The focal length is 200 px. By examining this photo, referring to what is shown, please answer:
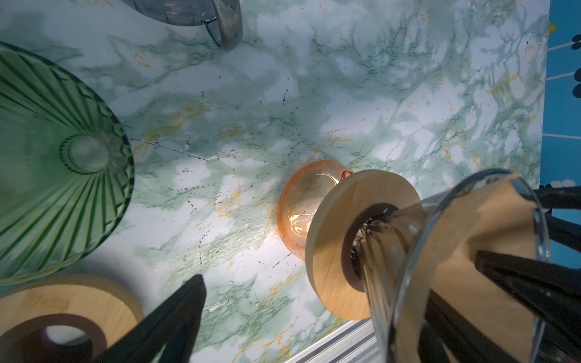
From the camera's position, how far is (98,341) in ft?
0.482

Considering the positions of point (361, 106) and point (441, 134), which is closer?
point (361, 106)

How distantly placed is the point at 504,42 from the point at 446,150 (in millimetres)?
210

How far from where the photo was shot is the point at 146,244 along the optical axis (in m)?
0.174

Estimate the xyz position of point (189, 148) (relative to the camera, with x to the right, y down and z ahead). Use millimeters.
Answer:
(-99, -16, 178)

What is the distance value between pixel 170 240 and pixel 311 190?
0.463 ft

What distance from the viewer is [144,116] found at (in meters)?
0.163

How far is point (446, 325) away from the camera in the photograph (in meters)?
0.068

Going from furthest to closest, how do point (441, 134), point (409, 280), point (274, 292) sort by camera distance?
point (441, 134), point (274, 292), point (409, 280)

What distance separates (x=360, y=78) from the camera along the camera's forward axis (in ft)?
0.778

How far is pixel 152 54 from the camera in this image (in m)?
0.160

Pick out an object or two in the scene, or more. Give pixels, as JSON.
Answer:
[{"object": "green ribbed glass cone", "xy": [47, 157]}]

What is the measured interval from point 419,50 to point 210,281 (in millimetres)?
354

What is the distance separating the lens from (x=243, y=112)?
0.628 feet

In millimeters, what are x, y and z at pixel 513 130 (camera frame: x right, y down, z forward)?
(396, -64, 382)

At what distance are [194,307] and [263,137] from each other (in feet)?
0.467

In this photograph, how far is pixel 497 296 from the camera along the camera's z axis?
0.114 metres

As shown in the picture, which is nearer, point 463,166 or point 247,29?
point 247,29
